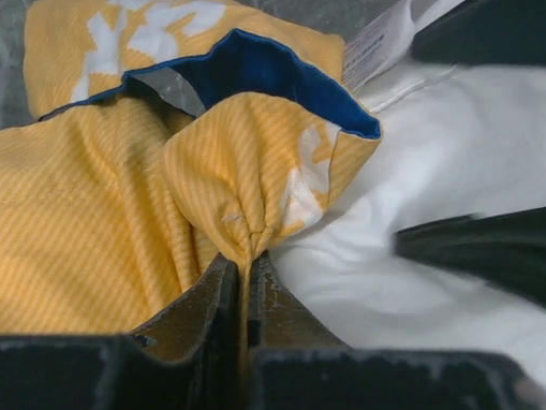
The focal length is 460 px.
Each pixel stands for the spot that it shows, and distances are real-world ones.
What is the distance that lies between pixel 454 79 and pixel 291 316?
0.433 ft

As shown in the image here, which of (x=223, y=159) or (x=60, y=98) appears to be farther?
(x=60, y=98)

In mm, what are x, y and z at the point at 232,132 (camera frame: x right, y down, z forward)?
(-12, -21, 133)

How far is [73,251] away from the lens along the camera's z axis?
0.164 metres

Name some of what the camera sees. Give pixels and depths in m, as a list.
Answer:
- open hem [265,63]: 0.150 m

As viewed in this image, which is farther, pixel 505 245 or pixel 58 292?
pixel 58 292

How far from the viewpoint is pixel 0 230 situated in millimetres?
166

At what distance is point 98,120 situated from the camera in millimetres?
177

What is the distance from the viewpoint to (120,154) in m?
0.171

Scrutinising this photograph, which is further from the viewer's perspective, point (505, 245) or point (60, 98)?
point (60, 98)

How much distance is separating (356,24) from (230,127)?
16.13 inches

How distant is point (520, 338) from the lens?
0.152 m

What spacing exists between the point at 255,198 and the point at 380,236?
0.160 feet

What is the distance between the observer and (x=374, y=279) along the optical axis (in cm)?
15.1

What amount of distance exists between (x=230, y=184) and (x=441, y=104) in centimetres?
9.0

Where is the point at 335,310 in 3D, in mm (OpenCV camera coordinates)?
(19, 33, 144)

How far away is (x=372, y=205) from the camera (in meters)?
0.156

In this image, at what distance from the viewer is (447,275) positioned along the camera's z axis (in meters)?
0.155
